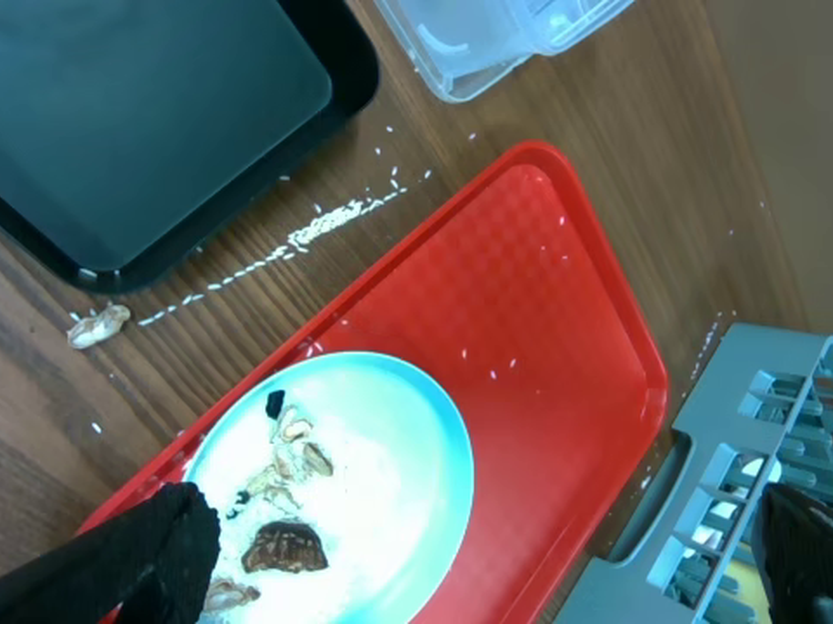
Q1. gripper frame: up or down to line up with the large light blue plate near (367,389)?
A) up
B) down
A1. B)

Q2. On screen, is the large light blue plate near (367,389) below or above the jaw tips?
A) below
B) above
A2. B)

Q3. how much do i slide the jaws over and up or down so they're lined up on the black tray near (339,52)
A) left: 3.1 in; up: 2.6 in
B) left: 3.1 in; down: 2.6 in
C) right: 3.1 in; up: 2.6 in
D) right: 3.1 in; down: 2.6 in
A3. A)

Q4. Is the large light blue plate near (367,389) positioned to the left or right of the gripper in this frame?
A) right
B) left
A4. B)

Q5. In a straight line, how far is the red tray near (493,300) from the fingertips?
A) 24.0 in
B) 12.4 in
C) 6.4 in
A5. B)

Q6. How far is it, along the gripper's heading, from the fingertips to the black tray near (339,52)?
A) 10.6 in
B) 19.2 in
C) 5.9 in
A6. A)

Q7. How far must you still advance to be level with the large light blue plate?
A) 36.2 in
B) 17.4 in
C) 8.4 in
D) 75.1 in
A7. C)

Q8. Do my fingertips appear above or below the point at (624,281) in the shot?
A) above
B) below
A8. B)

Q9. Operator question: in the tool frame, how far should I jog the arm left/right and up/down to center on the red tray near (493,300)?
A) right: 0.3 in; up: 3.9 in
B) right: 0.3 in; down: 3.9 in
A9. B)

